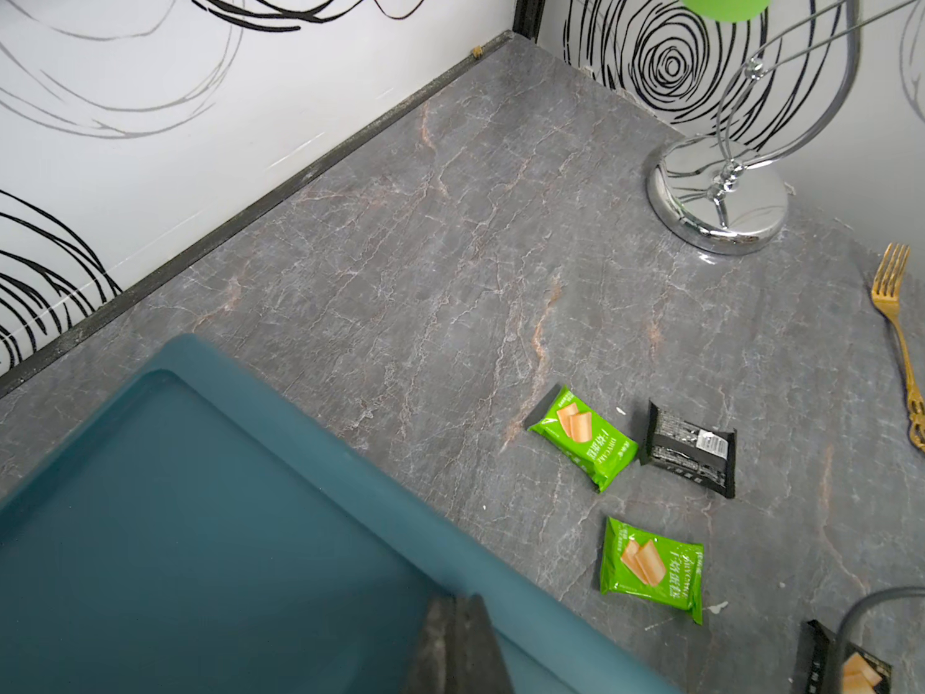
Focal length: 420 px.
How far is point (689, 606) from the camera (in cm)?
29.3
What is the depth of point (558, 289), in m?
0.409
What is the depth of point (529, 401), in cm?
36.2
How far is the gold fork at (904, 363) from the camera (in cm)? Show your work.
True size ≈ 19.8 cm
Edge pixels: (886, 249), (919, 449)
Size in pixels = sqrt((919 - 886)^2 + (449 - 249)^2) = 203 px
Depth = focal length * true size / size in pixels = 420 * 19.8 / 203 = 41.0 cm
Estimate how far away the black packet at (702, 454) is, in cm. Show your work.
True size ≈ 7.4 cm
Edge pixels: (646, 434), (734, 466)
Size in pixels = sqrt((734 - 646)^2 + (466 - 434)^2) = 94 px
Depth = focal length * true size / size in pixels = 420 * 7.4 / 94 = 33.1 cm
